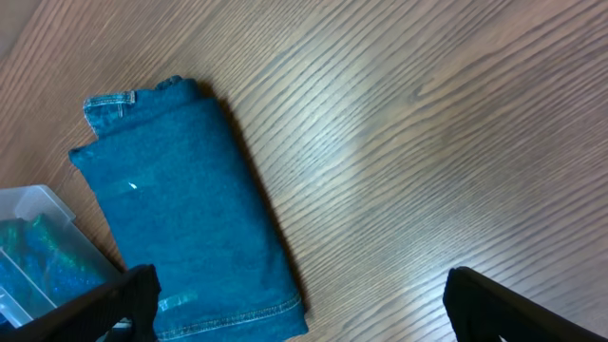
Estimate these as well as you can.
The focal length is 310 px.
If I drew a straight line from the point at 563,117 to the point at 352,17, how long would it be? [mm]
216 millimeters
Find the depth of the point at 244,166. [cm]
33 centimeters
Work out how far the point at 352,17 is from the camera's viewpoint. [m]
0.30 meters
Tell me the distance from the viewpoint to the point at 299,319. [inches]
14 inches
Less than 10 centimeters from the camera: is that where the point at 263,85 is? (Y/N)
N
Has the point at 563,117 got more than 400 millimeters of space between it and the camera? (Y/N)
N
